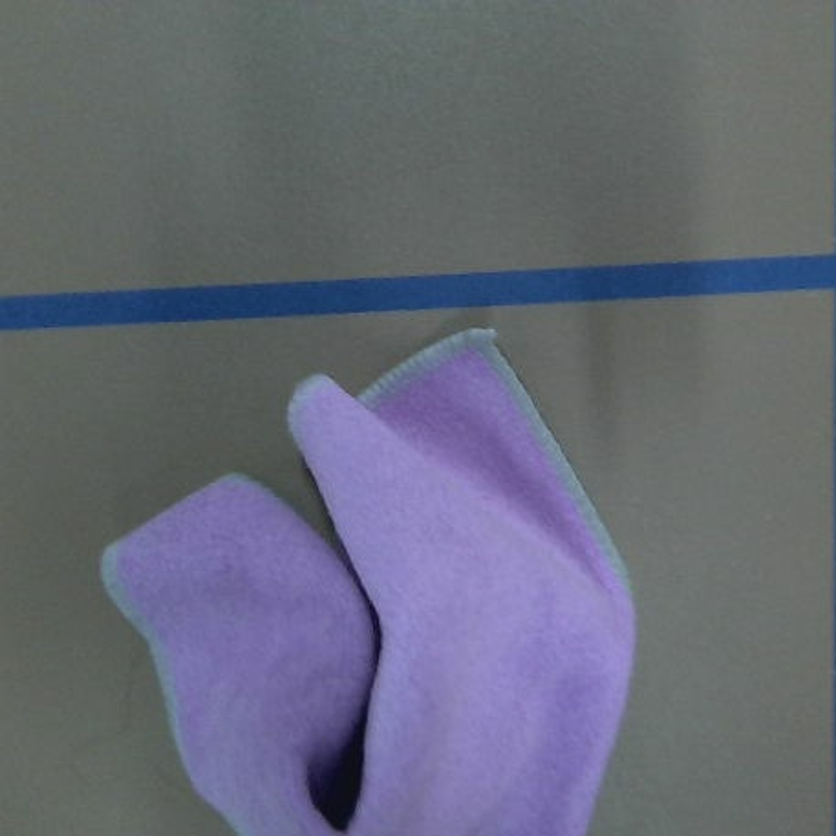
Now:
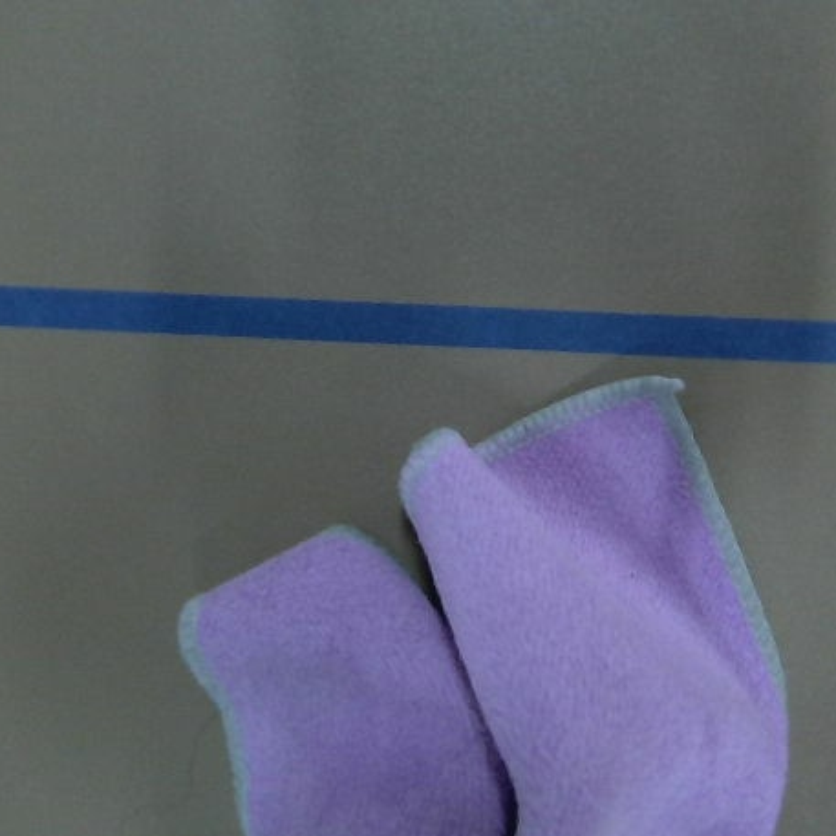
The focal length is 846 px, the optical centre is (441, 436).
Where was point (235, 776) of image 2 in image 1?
[165, 702]
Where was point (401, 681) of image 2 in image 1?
[285, 587]
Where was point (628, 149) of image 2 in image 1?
[438, 144]
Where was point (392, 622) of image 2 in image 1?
[275, 540]
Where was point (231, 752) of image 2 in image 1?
[160, 679]
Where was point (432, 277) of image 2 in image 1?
[292, 260]
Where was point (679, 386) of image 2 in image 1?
[494, 336]
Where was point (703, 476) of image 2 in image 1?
[529, 404]
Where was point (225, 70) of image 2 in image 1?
[110, 108]
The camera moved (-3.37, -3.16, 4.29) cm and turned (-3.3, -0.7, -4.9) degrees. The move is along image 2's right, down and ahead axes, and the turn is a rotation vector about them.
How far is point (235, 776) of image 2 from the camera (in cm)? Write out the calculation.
In image 1: (165, 702)
Lens distortion: small
With the camera's turn undone = (165, 702) rotated by (3.3, 0.7, 4.9) degrees = (161, 625)
Parallax in y = 625 - 776 = -151 px
Pixels from centre = 625 - 436 = 189 px
Depth = (focal length × move down - pixels from centre × move ahead) / parallax = (846 × (-3.16) - 189 × 4.29) / (-151) = (-2673.36 - 810.81) / (-151) = -3484.17 / (-151) = 23.1 cm
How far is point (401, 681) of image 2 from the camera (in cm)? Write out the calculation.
In image 1: (285, 587)
Lens distortion: small
With the camera's turn undone = (285, 587) rotated by (3.3, 0.7, 4.9) degrees = (287, 524)
Parallax in y = 524 - 681 = -157 px
Pixels from centre = 524 - 436 = 88 px
Depth = (focal length × move down - pixels from centre × move ahead) / parallax = (846 × (-3.16) - 88 × 4.29) / (-157) = (-2673.36 - 377.52) / (-157) = -3050.88 / (-157) = 19.4 cm
